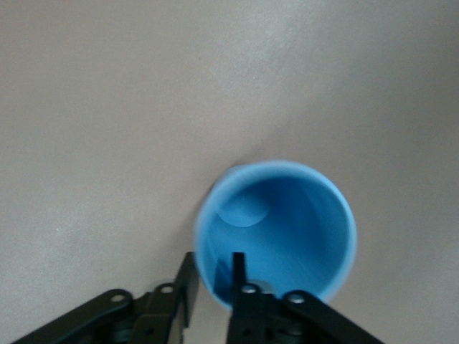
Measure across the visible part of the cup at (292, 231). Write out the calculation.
Actual span ≈ 10.5 cm
Edge pixels: (195, 238), (355, 227)
Apparent span = √((355 - 195)² + (238 - 227)²) = 160 px
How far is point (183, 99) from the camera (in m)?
0.231
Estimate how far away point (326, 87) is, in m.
0.243
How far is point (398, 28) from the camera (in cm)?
24.5
